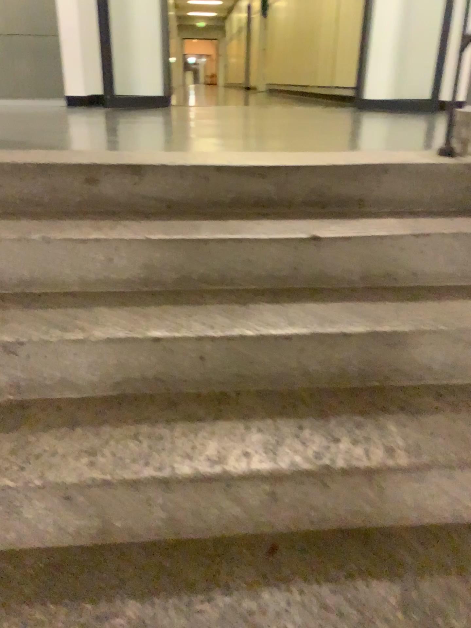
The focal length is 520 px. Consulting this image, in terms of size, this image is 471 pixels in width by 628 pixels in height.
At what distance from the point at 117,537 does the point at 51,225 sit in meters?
0.87

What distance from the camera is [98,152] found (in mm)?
1817

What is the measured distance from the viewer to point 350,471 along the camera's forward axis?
1.05m

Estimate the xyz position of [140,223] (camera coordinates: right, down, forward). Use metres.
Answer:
(-0.28, -0.25, 1.52)

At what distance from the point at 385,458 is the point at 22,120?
8.22 ft

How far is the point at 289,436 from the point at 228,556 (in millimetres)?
276

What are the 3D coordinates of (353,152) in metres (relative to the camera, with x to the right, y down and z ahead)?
(0.46, -0.60, 1.98)

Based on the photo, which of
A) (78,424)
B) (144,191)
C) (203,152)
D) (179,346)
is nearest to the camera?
(78,424)

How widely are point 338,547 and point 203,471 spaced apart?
32cm

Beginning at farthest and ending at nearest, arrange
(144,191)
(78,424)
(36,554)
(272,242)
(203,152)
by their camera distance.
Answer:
1. (203,152)
2. (144,191)
3. (272,242)
4. (78,424)
5. (36,554)

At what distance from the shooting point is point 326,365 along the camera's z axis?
1.31 m

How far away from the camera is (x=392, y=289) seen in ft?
4.99

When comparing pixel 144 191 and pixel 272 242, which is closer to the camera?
pixel 272 242

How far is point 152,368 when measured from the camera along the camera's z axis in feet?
4.12

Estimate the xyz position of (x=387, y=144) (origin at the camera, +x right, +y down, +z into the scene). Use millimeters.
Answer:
(718, -762, 2418)

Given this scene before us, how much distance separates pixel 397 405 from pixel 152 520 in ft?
2.06

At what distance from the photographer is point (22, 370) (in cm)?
123

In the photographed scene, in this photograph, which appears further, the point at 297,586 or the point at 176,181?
the point at 176,181

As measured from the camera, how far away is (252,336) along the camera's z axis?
126 cm

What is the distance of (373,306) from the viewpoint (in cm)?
136

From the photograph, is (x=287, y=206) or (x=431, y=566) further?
(x=287, y=206)

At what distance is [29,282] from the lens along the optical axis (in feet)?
4.79

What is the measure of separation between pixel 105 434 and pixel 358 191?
1.14 m
